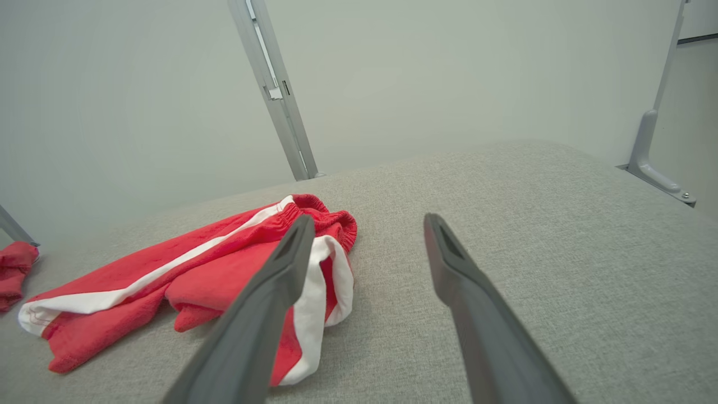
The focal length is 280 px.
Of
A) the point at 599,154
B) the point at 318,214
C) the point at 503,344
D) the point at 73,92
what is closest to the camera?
the point at 503,344

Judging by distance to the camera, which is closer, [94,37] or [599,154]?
[94,37]

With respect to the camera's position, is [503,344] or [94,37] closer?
[503,344]

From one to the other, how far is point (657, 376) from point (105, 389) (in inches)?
15.12

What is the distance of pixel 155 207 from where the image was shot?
0.843 meters

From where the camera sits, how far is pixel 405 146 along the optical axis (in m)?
0.781

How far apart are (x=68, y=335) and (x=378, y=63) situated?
706mm

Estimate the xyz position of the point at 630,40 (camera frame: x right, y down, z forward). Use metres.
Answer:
(0.671, -0.396, 0.646)

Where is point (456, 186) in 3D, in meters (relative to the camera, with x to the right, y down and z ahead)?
(0.126, -0.018, 0.356)

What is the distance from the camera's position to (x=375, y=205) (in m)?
0.349

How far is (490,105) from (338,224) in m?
0.646

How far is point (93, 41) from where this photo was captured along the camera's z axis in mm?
614

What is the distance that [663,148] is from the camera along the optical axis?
73.6 centimetres

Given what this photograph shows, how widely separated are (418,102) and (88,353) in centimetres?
73.9

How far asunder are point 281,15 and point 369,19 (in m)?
0.200

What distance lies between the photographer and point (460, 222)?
291 millimetres

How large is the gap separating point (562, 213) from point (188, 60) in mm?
794

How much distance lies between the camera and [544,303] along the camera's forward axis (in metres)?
0.201

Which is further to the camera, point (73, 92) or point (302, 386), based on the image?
point (73, 92)

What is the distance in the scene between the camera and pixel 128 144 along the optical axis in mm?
740

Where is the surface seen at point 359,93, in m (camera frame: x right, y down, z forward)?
(0.003, -0.275, 0.706)

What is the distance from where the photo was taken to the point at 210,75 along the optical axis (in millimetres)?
663

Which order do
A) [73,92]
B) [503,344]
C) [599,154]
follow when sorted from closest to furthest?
[503,344] → [73,92] → [599,154]
